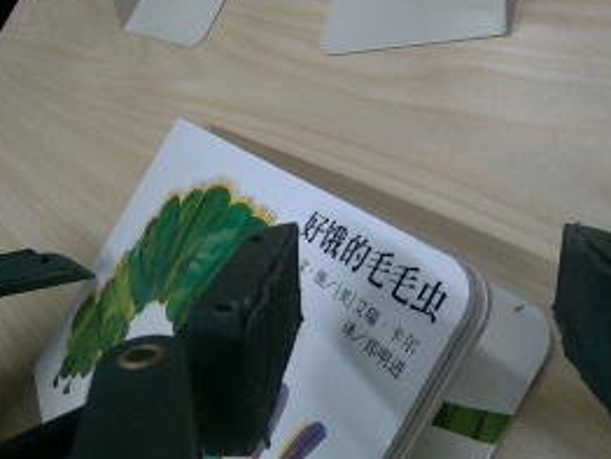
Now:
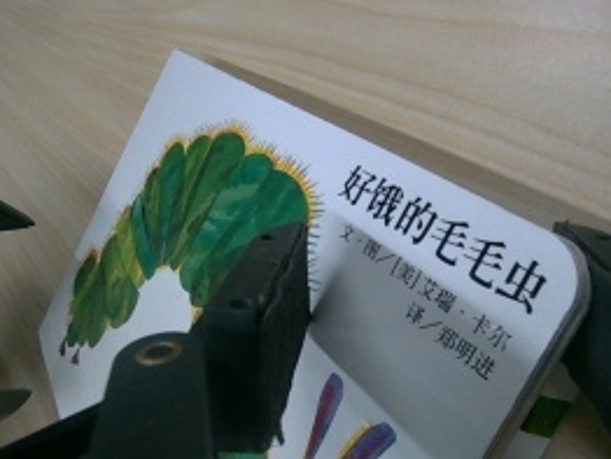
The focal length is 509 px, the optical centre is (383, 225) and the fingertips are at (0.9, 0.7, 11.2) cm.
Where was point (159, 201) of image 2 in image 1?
[155, 246]
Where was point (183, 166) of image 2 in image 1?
[177, 216]
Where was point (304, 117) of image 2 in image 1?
[278, 173]
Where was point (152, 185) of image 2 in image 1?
[150, 232]
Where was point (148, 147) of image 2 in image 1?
[149, 201]
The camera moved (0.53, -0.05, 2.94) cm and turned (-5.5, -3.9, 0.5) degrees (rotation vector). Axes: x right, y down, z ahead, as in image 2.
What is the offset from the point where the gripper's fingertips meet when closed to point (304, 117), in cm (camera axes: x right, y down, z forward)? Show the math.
In image 1: (278, 173)
Lens distortion: small
Without the rotation = (278, 173) rotated by (5.5, 3.9, -0.5) degrees = (312, 125)
Parallax in x = 312 − 304 = 8 px, too small to triangulate
Depth by eye ≈ 13.0 cm
Right of the camera = (x − centre x) × depth ÷ focal length = (304 − 383) × 13.0 ÷ 509 = -2.0 cm
Down from the camera = (y − centre y) × depth ÷ focal length = (117 − 225) × 13.0 ÷ 509 = -2.8 cm
Offset = (right, down, depth) − fingertips = (-2.0, -2.8, 13.0) − (0.9, 0.7, 11.2) = (-2.9, -3.5, 1.8) cm
Is that point where the fingertips would close? no
